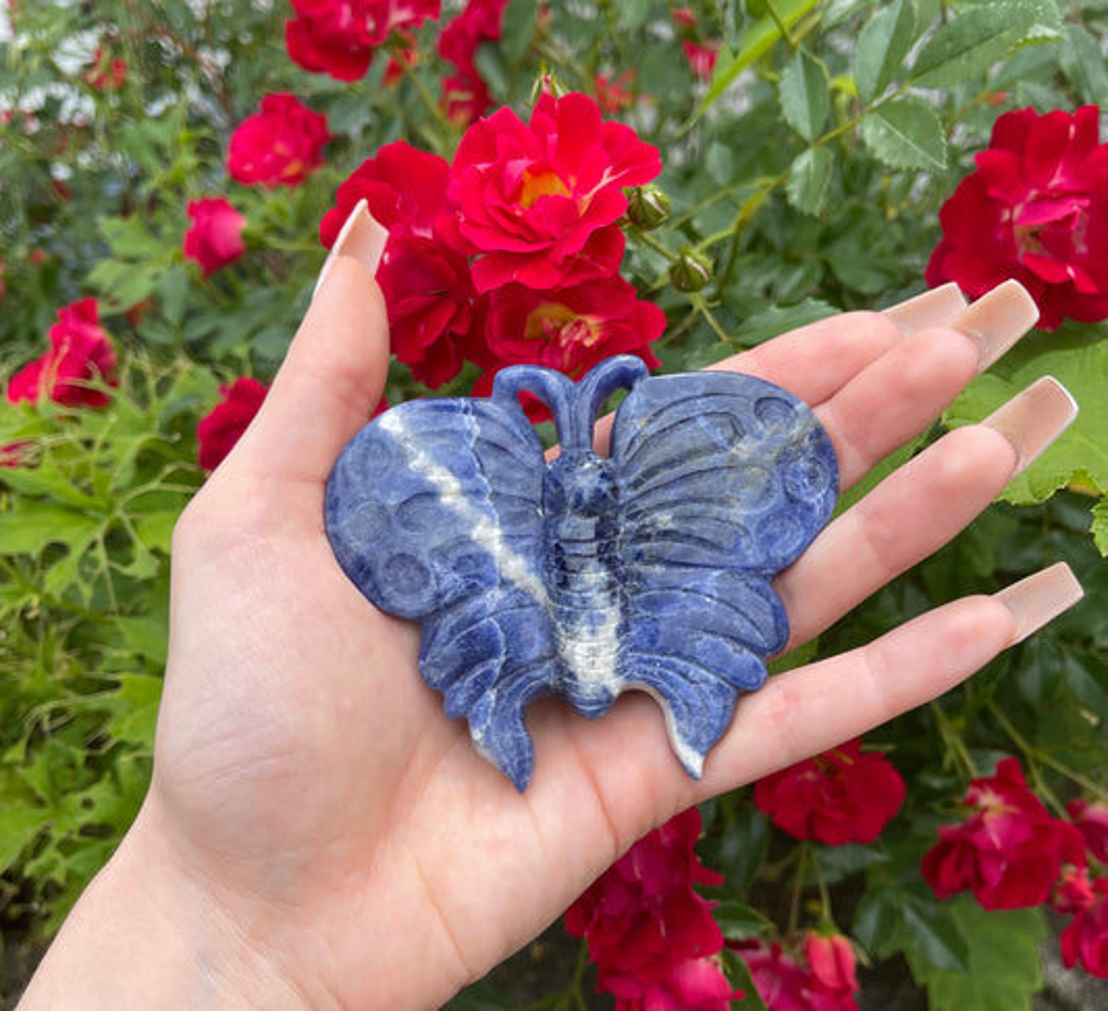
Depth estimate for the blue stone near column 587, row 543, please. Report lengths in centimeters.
~24.4 cm

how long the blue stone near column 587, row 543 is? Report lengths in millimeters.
~81 mm

